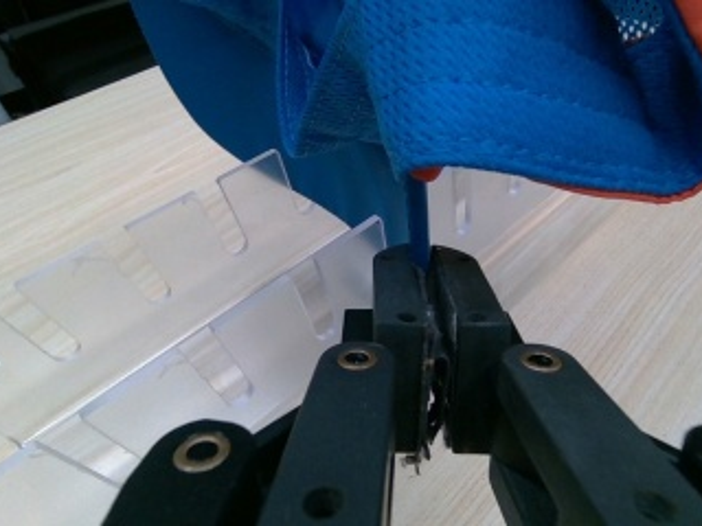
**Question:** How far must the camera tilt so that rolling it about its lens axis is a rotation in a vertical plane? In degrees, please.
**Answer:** ~46 degrees

